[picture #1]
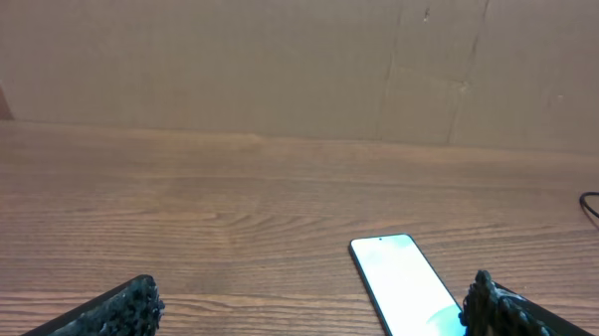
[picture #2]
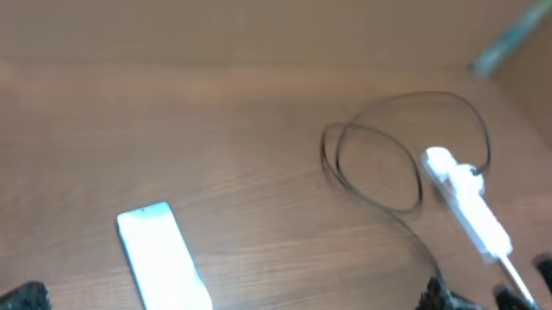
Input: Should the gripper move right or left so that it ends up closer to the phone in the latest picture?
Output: left
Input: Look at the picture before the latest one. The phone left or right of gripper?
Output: right
